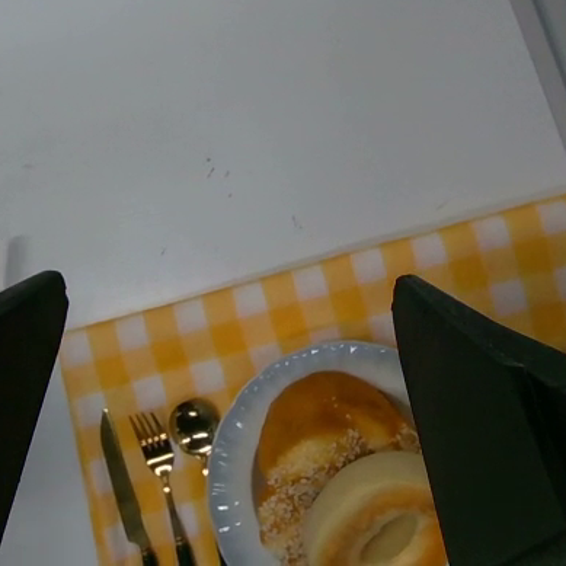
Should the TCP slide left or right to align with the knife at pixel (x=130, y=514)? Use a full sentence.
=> In the photo, the knife at pixel (x=130, y=514) is found to the left of the gripper.
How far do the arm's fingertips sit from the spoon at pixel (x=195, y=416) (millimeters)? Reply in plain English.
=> Straight-line range from the fingertips to the spoon at pixel (x=195, y=416): 335 mm.
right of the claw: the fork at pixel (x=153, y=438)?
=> no
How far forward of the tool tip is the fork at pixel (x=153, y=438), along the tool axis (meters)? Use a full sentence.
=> The approach-axis offset between the TCP and the fork at pixel (x=153, y=438) is 0.075 m.
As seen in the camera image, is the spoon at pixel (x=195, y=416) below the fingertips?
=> Yes.
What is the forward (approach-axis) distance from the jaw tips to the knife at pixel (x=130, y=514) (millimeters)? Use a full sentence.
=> The approach-axis offset between the TCP and the knife at pixel (x=130, y=514) is 26 mm.
